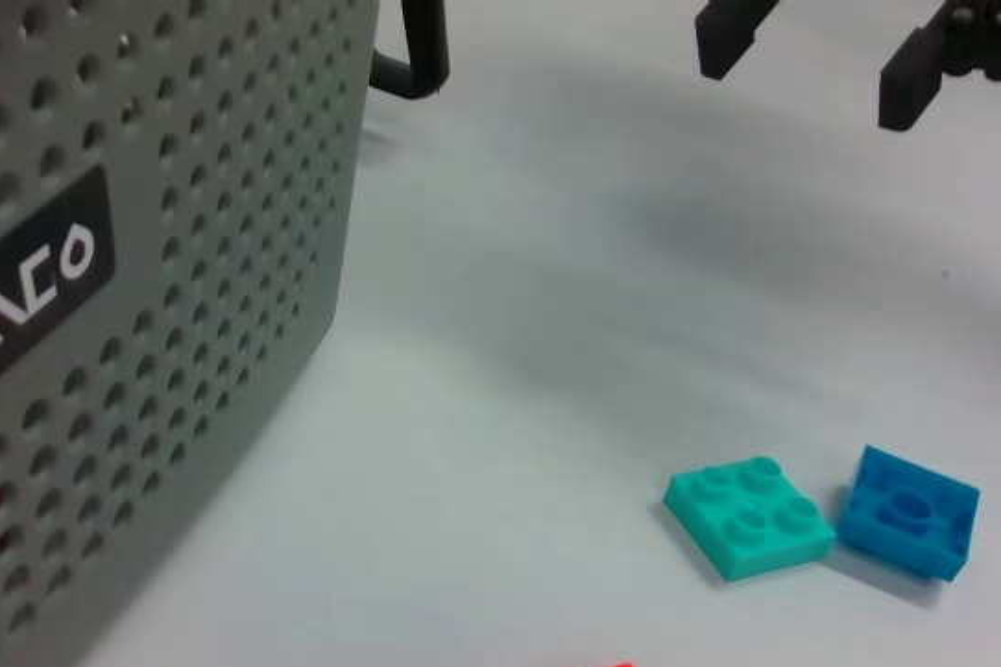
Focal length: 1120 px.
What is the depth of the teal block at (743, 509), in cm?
28.0
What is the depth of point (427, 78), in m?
0.418
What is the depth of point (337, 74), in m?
0.258
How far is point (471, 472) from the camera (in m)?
0.306
